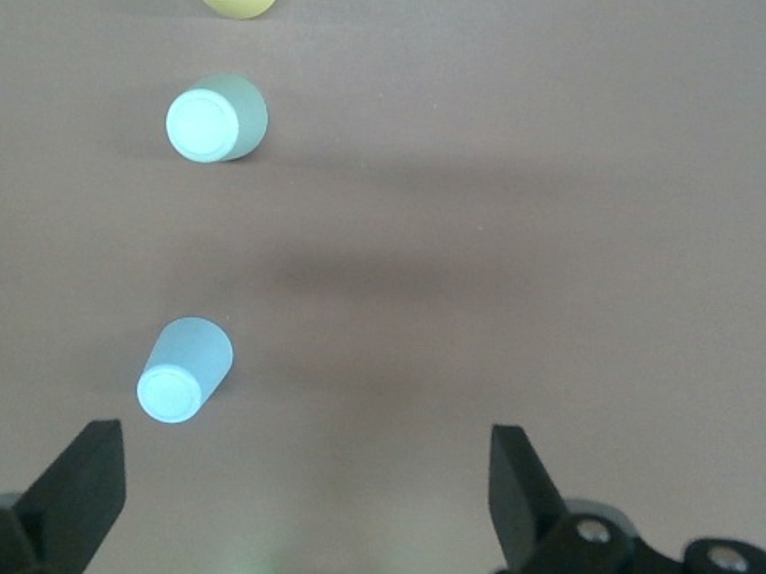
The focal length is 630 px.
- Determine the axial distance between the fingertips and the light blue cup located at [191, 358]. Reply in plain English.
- The forward offset of the light blue cup located at [191, 358] from the gripper's fingertips along the gripper's axis is 0.368 metres.
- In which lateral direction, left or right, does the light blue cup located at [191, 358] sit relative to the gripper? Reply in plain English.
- The light blue cup located at [191, 358] is positioned to the gripper's left.
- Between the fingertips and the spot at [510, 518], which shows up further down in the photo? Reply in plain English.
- In the photo, the spot at [510, 518] appears further down.
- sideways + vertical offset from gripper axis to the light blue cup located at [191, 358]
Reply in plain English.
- The alignment correction needed for the light blue cup located at [191, 358] in the gripper's frame is 0.127 metres left and 0.111 metres down.
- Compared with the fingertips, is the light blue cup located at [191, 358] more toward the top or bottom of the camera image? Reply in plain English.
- The light blue cup located at [191, 358] is closer to the top edge than the fingertips.
